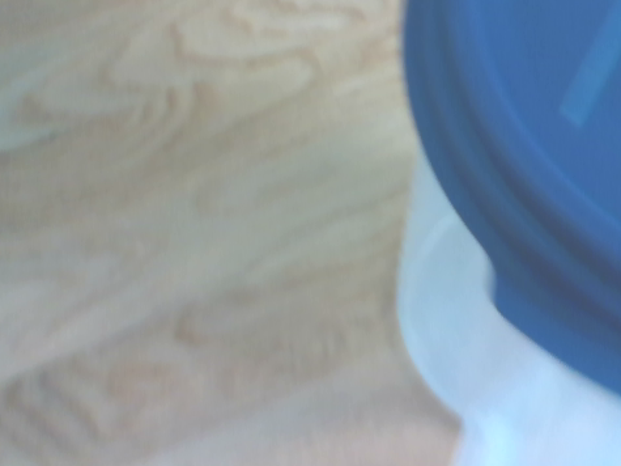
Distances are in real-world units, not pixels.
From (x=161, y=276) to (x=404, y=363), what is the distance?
0.109 meters

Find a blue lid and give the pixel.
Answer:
(583, 111)

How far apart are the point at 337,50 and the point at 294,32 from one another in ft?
0.076

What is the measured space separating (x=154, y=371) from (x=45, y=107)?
0.133 metres

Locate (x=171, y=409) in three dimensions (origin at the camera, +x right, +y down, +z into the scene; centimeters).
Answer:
(-5.6, 7.1, 32.9)

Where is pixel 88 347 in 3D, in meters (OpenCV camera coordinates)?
(-0.093, 0.048, 0.337)

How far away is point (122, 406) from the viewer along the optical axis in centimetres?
33.0

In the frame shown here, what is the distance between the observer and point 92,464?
322 mm

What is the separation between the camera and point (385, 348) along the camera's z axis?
1.074ft

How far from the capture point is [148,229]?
348 mm

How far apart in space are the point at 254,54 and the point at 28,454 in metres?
0.199

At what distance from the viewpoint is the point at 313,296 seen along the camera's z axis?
1.097 feet

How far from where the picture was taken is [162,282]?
34.2cm

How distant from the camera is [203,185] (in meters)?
0.352

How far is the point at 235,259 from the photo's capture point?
0.341 metres
